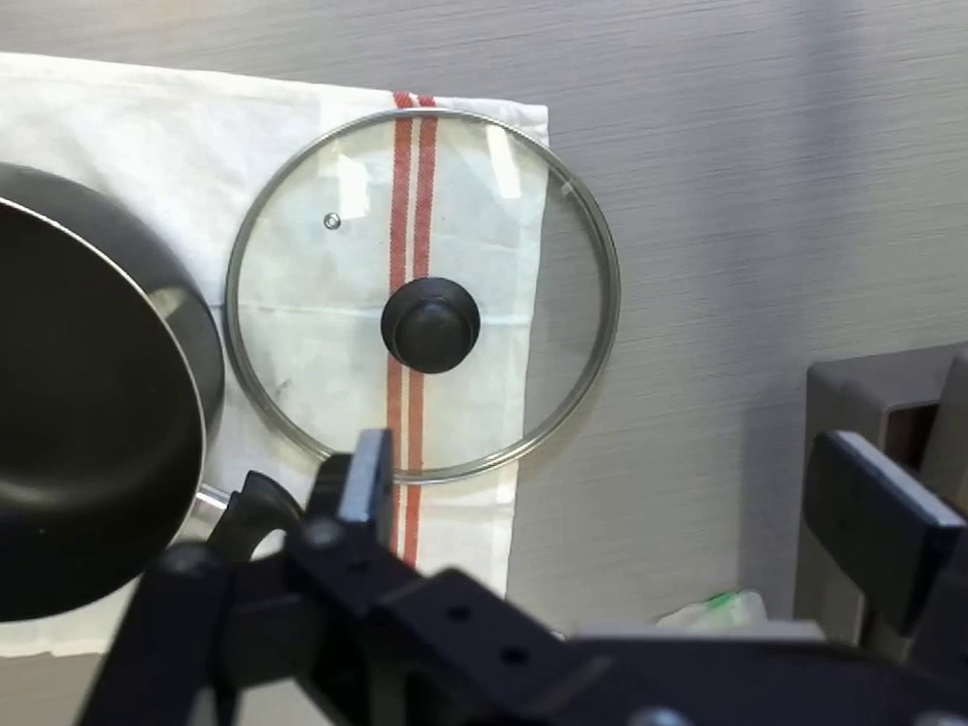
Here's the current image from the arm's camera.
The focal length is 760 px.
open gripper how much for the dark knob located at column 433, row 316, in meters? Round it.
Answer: 0.06 m.
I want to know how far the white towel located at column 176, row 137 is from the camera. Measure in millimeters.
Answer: 432 mm.
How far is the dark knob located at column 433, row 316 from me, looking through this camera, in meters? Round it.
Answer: 0.43 m.
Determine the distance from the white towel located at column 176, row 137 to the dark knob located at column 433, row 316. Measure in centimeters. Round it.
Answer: 18 cm.
